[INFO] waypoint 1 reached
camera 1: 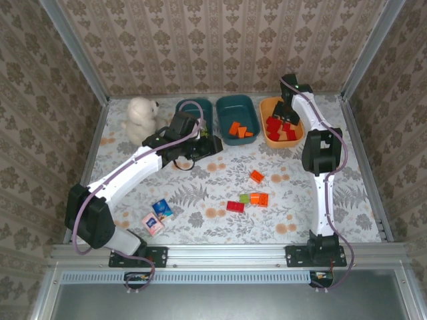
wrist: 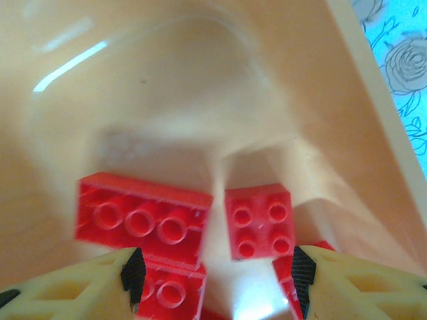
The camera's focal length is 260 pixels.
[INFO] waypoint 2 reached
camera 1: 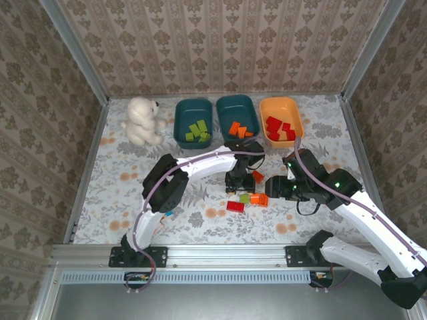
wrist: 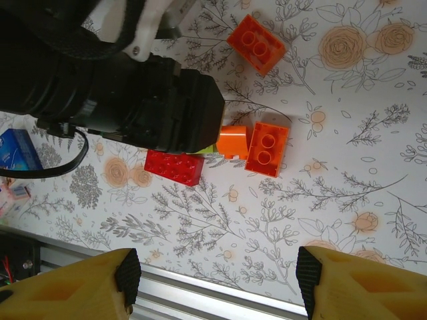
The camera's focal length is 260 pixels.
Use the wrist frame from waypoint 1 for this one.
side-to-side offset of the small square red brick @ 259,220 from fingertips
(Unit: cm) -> Right by 2.0 cm
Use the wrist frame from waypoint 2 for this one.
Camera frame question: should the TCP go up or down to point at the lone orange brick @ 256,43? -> Up
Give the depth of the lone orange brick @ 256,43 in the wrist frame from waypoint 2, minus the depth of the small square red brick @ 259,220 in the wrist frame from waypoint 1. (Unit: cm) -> 11.9 cm
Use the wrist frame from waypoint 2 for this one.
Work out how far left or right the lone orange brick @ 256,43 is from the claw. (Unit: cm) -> Right by 3.9 cm
